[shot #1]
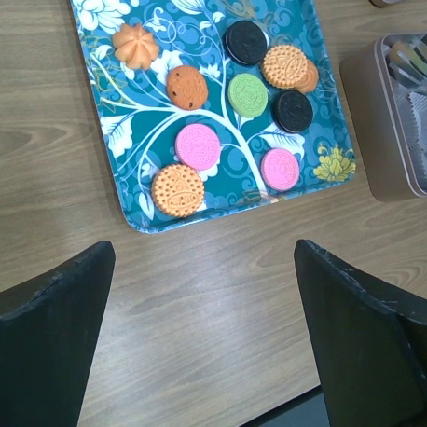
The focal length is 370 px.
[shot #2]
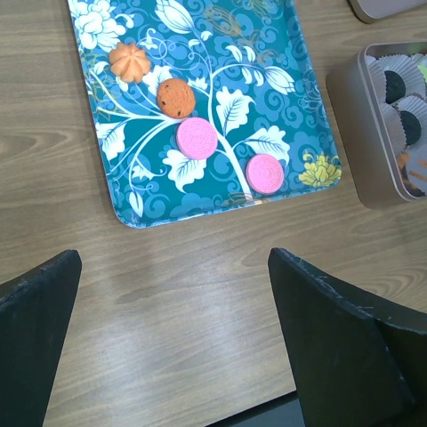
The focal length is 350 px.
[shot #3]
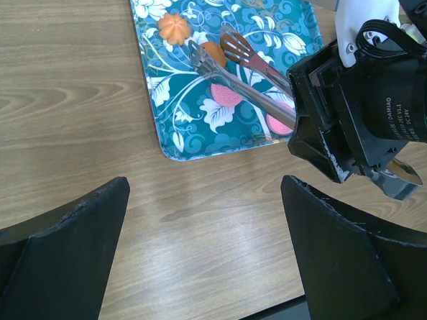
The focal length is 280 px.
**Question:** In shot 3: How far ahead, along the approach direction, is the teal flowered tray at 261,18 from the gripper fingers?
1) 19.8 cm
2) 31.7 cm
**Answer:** 2

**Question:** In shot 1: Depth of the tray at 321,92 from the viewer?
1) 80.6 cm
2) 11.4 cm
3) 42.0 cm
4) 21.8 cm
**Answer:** 3

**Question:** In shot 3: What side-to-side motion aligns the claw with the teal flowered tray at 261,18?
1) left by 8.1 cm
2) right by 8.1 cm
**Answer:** 2

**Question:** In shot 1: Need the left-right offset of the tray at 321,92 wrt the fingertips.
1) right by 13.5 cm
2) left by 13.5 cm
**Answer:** 1

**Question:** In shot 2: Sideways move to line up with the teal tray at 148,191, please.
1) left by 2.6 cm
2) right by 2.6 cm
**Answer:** 1

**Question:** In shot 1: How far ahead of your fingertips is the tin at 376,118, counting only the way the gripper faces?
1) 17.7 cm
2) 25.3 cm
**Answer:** 2

